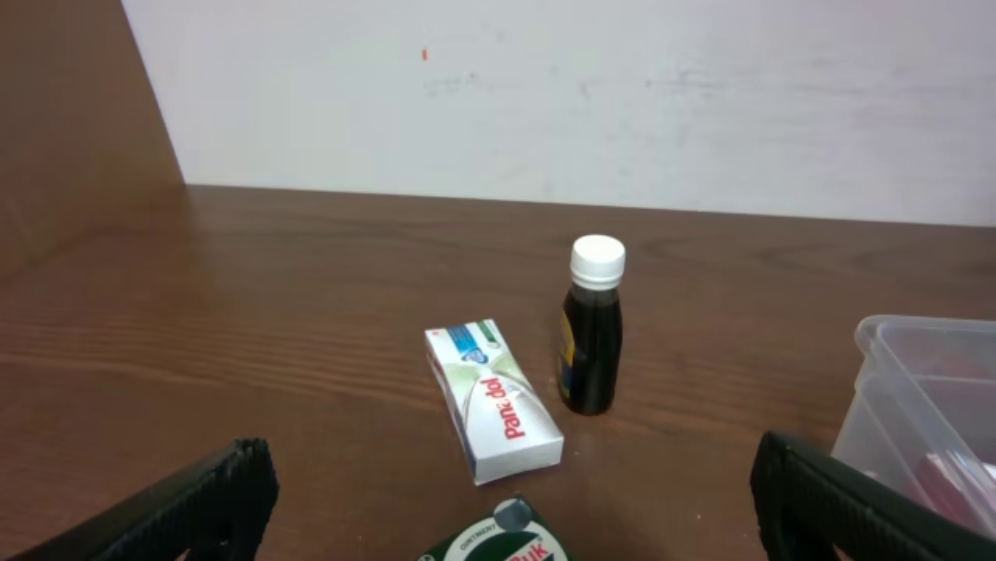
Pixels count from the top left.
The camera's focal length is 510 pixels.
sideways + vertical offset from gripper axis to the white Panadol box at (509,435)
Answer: 0.2 in right and 4.8 in down
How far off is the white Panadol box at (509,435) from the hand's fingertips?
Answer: 7.3 in
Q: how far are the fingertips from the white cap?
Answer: 7.7 in
